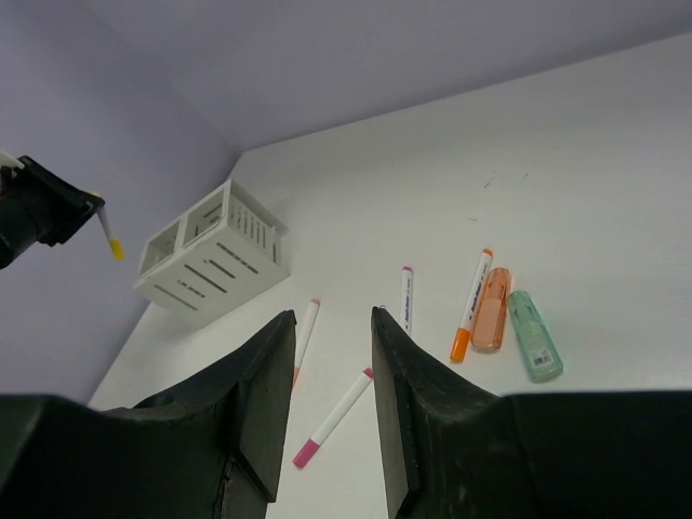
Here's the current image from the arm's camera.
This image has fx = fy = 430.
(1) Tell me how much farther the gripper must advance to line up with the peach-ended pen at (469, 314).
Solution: About 14.4 cm.
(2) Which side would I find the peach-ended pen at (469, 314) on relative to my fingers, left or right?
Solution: Right, judging by the image.
